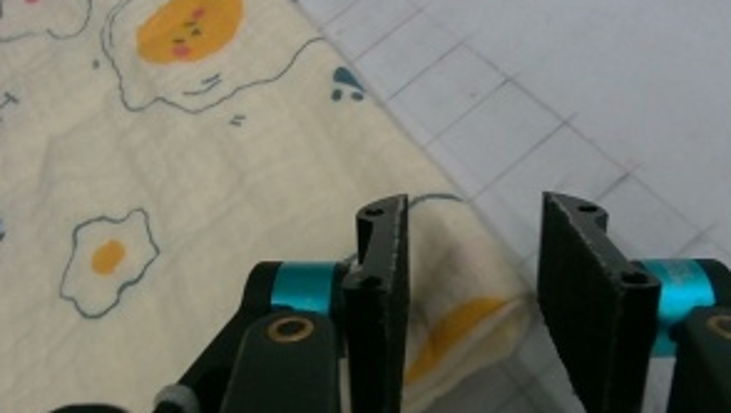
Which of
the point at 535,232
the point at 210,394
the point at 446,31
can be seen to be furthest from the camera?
the point at 446,31

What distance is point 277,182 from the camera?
0.144 m

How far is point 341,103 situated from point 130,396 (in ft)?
0.286

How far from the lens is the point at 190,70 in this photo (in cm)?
17.8

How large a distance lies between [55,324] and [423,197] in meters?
0.107

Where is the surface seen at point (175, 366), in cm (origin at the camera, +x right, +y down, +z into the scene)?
(-4.2, 3.6, 12.3)

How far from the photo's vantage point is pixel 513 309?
0.097 meters

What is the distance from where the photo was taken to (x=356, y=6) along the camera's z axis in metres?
0.166

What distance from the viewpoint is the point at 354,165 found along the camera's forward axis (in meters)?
0.135

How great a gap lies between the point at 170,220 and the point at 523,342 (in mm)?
99

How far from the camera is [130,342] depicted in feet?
0.453

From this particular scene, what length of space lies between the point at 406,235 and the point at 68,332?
0.102 m

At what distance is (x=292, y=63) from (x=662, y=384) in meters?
0.128

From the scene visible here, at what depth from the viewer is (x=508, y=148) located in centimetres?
12.5

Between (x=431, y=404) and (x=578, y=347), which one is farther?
(x=431, y=404)

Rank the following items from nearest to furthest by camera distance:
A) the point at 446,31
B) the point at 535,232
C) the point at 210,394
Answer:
the point at 210,394 → the point at 535,232 → the point at 446,31

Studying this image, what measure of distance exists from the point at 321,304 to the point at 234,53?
0.119 m

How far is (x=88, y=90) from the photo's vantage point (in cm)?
19.4

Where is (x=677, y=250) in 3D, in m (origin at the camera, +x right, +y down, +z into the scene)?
(0.062, 0.009, 0.101)

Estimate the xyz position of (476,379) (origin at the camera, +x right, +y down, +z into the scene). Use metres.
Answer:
(0.022, 0.034, 0.104)

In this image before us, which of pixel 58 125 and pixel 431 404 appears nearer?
pixel 431 404

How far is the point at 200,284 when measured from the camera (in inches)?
5.46

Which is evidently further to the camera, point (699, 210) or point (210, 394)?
point (699, 210)
